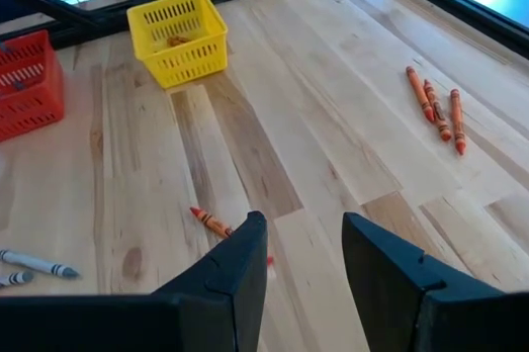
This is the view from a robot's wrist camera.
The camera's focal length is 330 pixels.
Input: Left or right: where is the grey crayon at (7, 256) relative to the jaws?
Output: Left for the grey crayon at (7, 256).
Input: depth of the grey crayon at (7, 256)
In centimetres, please.
Output: 28.7 centimeters or so.
